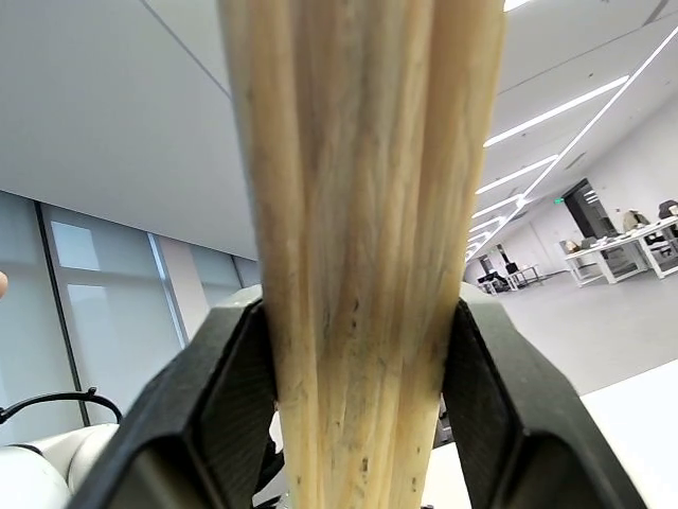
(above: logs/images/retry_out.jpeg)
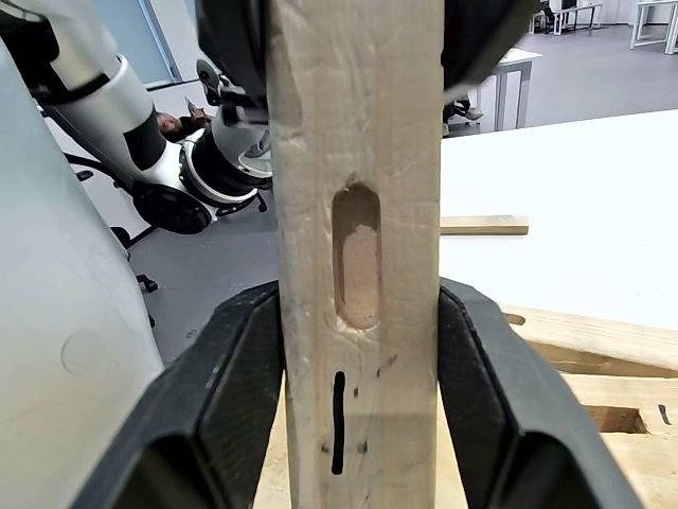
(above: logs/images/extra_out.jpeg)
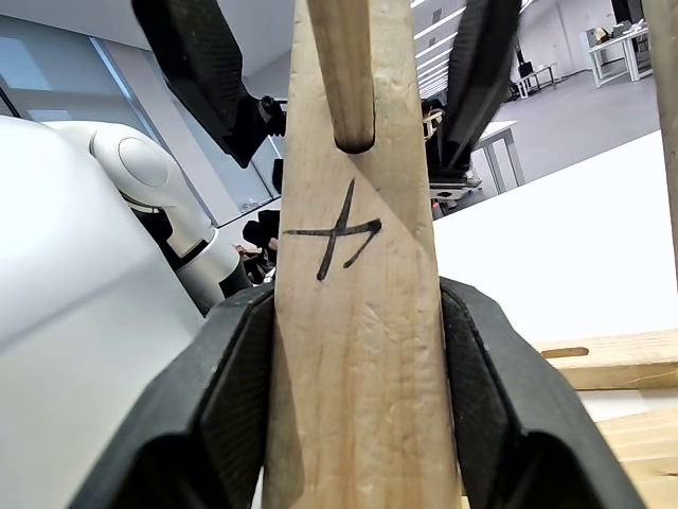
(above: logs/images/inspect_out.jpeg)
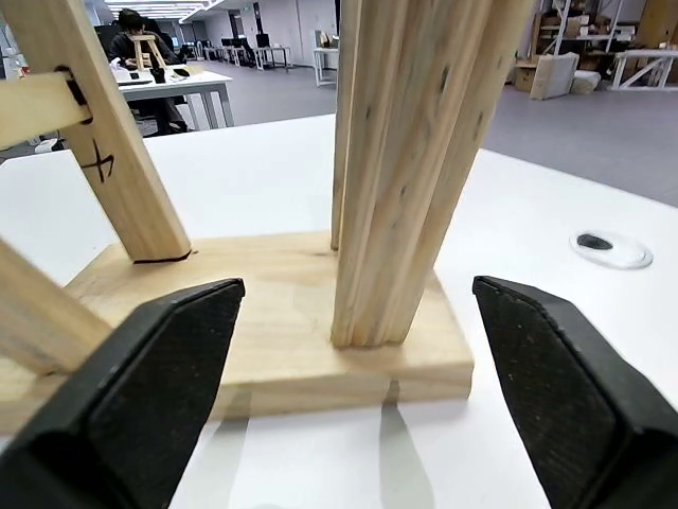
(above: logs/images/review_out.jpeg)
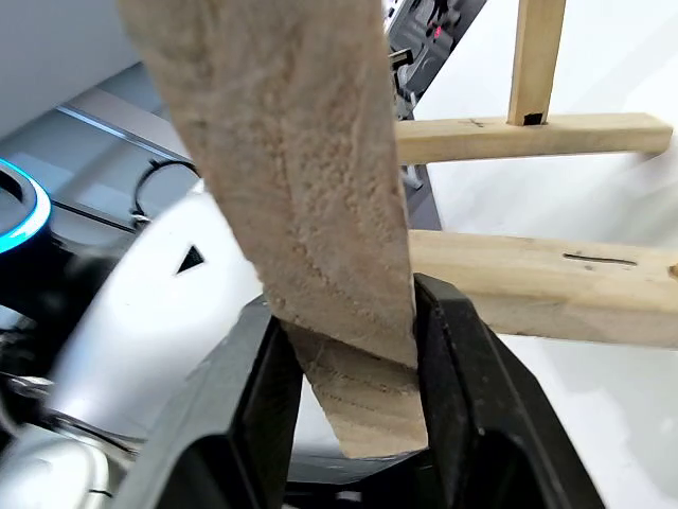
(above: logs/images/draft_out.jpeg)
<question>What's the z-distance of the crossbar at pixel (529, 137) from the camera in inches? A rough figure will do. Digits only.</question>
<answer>9</answer>
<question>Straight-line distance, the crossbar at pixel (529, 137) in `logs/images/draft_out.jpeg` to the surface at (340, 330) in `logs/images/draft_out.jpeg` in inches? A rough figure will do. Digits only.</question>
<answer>10</answer>
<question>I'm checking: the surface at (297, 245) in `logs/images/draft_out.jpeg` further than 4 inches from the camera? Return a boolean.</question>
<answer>False</answer>
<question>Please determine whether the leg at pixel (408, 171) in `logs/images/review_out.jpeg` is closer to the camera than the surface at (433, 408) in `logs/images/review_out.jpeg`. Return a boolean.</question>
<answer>True</answer>
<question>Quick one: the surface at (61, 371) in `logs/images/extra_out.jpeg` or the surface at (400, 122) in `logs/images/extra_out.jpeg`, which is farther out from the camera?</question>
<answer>surface at (61, 371) in `logs/images/extra_out.jpeg`</answer>
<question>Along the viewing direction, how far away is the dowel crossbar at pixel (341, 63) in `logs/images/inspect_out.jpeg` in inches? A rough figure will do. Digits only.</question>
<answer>3</answer>
